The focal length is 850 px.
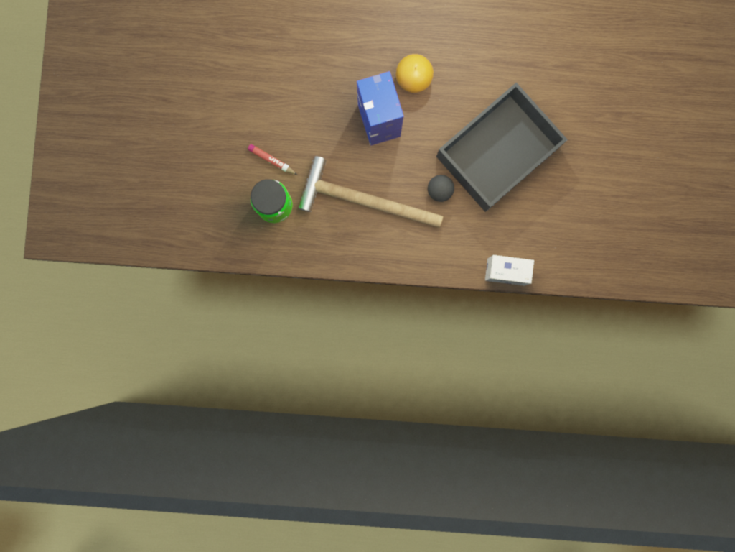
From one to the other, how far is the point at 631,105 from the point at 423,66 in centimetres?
44.2

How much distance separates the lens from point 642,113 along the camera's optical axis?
1750 millimetres

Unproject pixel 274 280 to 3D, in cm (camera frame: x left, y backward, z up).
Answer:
(27.2, -249.9, -1.4)

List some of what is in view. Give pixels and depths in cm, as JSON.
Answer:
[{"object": "jar", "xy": [271, 200], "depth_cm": 162.3}, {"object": "marker", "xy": [270, 159], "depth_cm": 173.2}]

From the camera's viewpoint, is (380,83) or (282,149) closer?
(380,83)

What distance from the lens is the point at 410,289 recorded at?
2.50 metres

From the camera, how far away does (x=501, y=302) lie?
8.178ft

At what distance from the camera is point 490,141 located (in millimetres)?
1744

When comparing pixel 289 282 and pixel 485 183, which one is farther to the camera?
pixel 289 282

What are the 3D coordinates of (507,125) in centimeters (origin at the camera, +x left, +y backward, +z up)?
(-28.7, -174.6, 30.8)

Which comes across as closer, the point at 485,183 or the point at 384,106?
the point at 384,106

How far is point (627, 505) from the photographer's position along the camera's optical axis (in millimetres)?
1367

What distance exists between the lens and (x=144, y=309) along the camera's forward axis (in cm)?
249.4

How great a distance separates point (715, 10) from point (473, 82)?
1.722 feet

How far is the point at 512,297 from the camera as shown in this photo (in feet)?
8.18

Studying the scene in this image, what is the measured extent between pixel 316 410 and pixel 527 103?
1.16 meters

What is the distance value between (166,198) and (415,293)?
0.96m

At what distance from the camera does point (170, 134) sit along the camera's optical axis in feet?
5.74
